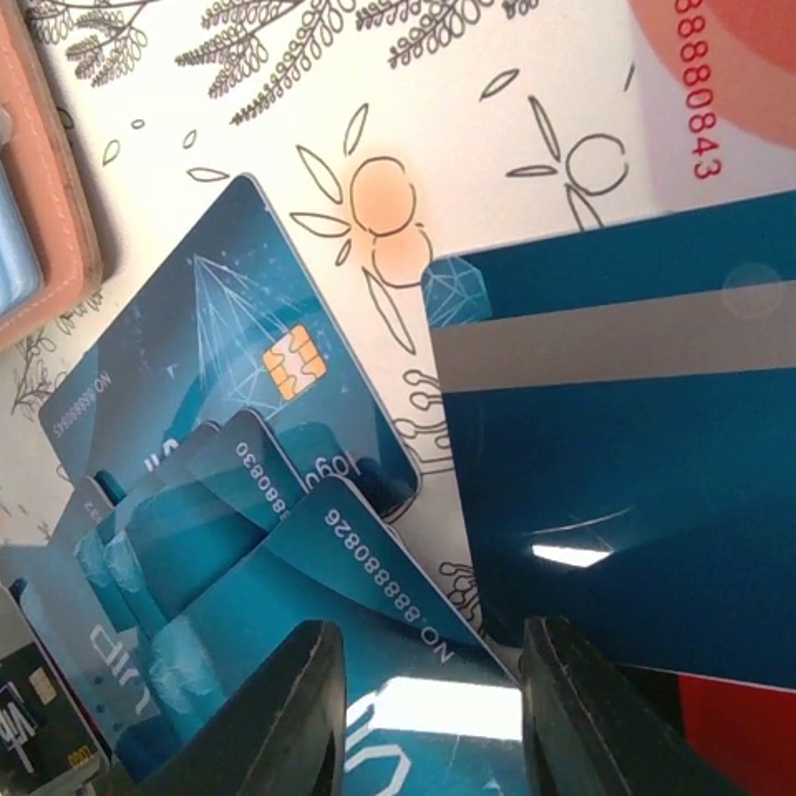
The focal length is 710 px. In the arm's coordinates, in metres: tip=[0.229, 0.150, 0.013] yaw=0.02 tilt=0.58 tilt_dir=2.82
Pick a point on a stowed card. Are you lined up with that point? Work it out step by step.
Stowed card: at (433, 695)
Where the gripper would land: (460, 641)
Error right in the picture ≈ -0.004 m
Error up in the picture ≈ -0.010 m
Picture right, in the arm's axes = (cos(yaw), sin(yaw)) = (cos(0.02), sin(0.02)) = (1.000, 0.020)
Picture up, in the arm's axes = (-sin(yaw), cos(yaw)) = (-0.020, 1.000)
Move = error right * picture right + error up * picture up = -0.004 * (1.000, 0.020) + (-0.010) * (-0.020, 1.000) = (-0.004, -0.010) m
Target = tip + move = (0.229, 0.150) + (-0.004, -0.010) = (0.225, 0.140) m
Length of the move = sqrt((-0.004)^2 + (-0.010)^2) = 0.011 m
Lined up (within 0.02 m)? 0.011 < 0.02, so yes
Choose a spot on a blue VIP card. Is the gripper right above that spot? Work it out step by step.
Blue VIP card: at (223, 344)
Where the gripper would land: (460, 641)
Error right in the picture ≈ -0.046 m
Error up in the picture ≈ 0.038 m
Picture right, in the arm's axes = (cos(yaw), sin(yaw)) = (cos(0.02), sin(0.02)) = (1.000, 0.020)
Picture up, in the arm's axes = (-sin(yaw), cos(yaw)) = (-0.020, 1.000)
Move = error right * picture right + error up * picture up = -0.046 * (1.000, 0.020) + 0.038 * (-0.020, 1.000) = (-0.047, 0.037) m
Target = tip + move = (0.229, 0.150) + (-0.047, 0.037) = (0.182, 0.187) m
Length of the move = sqrt((-0.047)^2 + 0.037^2) = 0.060 m
Lined up (within 0.02 m)? 0.060 >= 0.02, so no
